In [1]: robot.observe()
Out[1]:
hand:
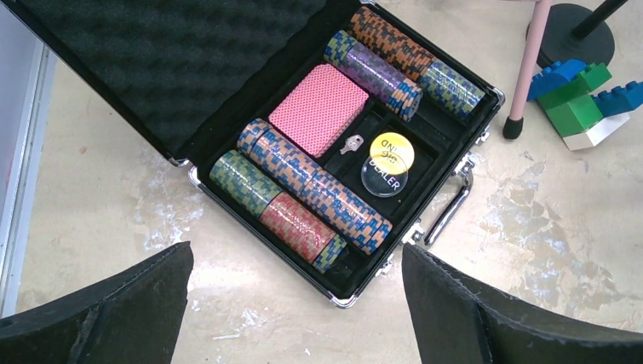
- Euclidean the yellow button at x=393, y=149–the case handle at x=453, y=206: 0.090 m
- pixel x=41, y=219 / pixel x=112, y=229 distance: 0.076 m
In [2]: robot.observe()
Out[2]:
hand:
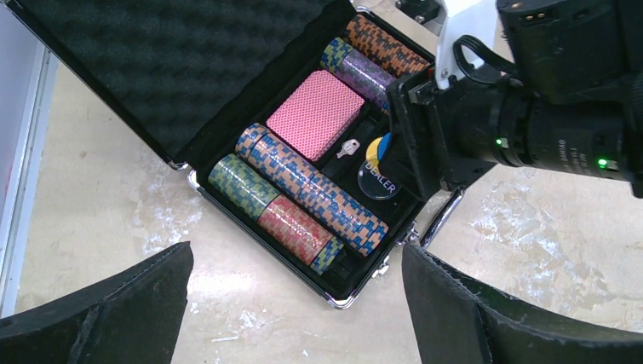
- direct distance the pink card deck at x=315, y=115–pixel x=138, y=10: 0.197 m
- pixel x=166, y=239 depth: 0.383 m
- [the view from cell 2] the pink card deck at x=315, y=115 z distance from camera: 0.410 m
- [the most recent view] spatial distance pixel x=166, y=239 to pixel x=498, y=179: 0.384 m
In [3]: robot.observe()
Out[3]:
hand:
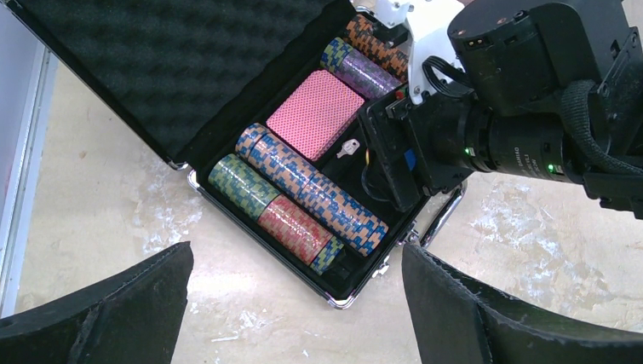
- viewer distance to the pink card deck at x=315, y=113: 0.411 m
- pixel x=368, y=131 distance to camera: 0.295 m
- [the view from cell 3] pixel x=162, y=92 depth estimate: 0.324 m
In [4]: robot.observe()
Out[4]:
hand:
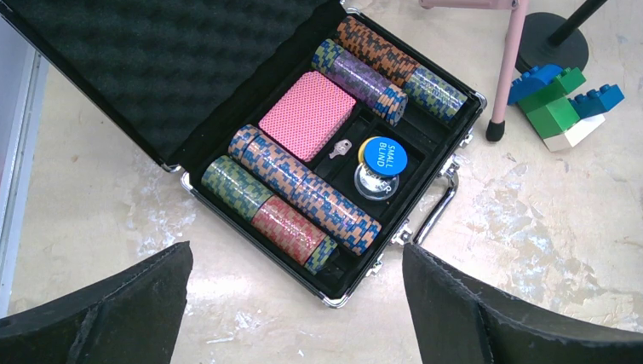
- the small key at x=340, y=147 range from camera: 0.426 m
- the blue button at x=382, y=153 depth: 0.410 m
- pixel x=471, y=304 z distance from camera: 0.085 m
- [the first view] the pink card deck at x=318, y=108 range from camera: 0.402 m
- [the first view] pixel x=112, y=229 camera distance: 0.376 m
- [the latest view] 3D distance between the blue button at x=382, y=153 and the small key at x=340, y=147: 0.050 m
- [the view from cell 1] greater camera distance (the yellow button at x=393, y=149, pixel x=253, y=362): the yellow button at x=393, y=149
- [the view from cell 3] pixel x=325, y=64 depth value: 0.426 m
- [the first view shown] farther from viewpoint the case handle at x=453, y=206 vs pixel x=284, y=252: the case handle at x=453, y=206
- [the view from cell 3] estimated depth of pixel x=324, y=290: 0.347 m
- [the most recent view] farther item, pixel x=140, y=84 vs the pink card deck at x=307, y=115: the pink card deck at x=307, y=115
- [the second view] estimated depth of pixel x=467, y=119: 0.254 m
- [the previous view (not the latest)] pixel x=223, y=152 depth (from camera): 0.375 m
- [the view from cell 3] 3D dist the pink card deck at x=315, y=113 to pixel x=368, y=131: 0.130 m
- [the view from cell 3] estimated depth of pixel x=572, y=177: 0.204 m
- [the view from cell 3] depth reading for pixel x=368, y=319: 0.376 m
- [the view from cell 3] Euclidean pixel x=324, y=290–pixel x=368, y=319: 0.066 m
